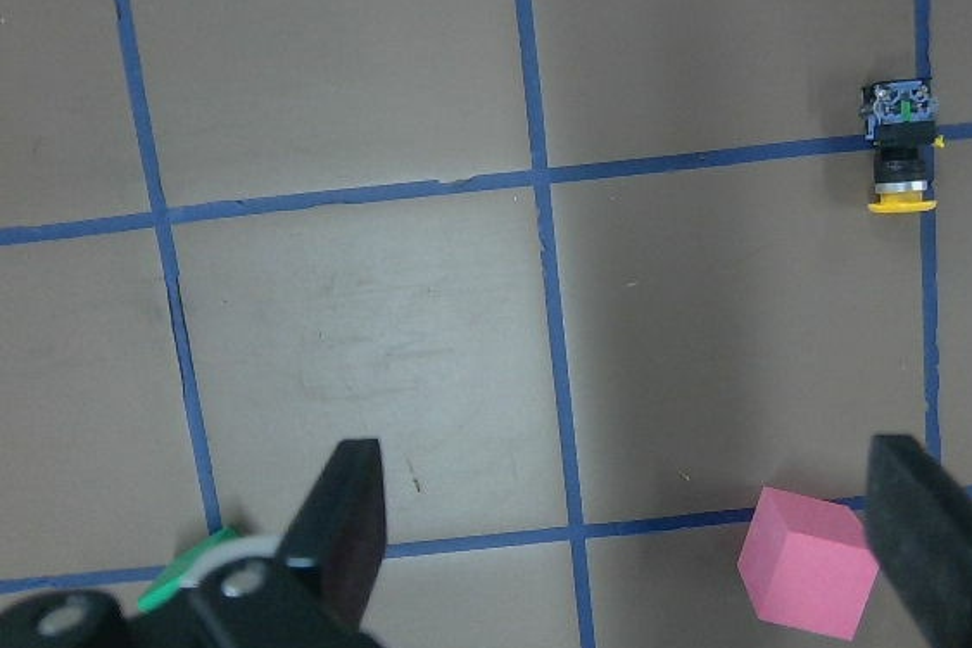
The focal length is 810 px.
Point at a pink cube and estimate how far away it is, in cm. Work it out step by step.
Location: (807, 565)
Opposite edges: (743, 547), (872, 581)
Span in the image = sqrt((872 - 743)**2 + (581 - 547)**2) = 133 px
Real span ~ 8.1 cm
Distance from the camera = focal length * real span / span in the image = 810 * 8.1 / 133 = 49.3 cm
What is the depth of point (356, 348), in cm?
51.7
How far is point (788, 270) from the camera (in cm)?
51.1
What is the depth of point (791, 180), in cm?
50.1
